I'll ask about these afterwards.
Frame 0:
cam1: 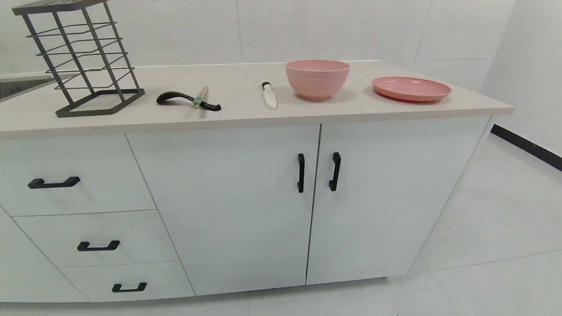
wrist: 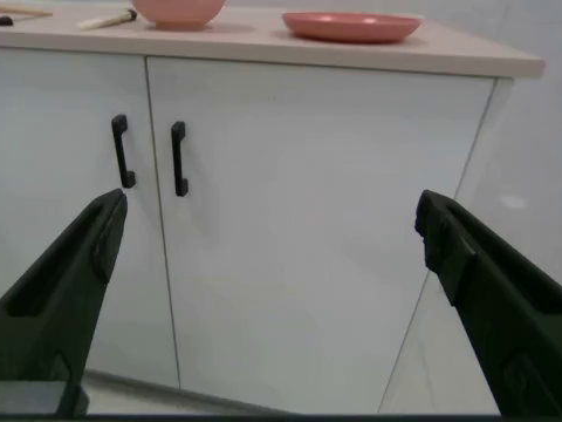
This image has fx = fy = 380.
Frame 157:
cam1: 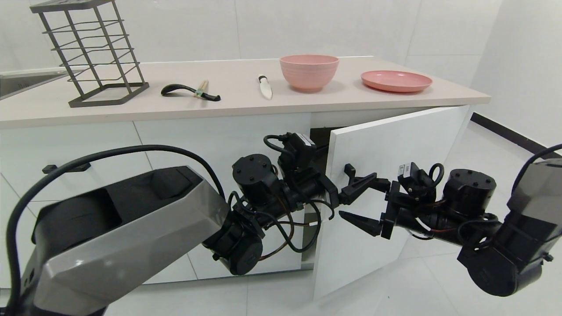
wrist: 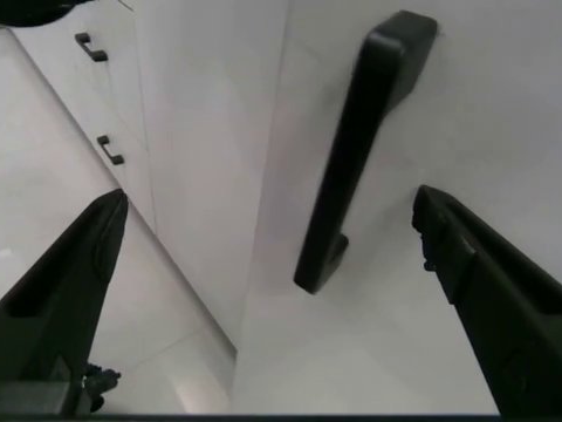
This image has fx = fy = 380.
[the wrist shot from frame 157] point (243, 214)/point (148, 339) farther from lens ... Point (148, 339).
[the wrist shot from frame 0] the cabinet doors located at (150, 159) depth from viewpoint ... 51 cm.
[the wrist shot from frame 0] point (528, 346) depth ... 8 cm.
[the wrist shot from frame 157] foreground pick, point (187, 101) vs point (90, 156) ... Point (187, 101).
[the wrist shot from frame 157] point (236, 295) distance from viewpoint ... 54 cm.
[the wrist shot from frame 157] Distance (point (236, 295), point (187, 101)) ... 27 cm.
